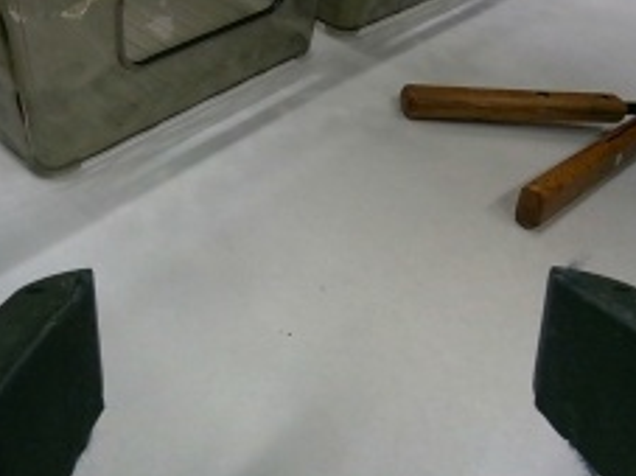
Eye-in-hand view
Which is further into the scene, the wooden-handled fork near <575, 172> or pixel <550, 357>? the wooden-handled fork near <575, 172>
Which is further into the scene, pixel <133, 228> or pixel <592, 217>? pixel <592, 217>
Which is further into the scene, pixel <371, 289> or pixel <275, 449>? pixel <371, 289>
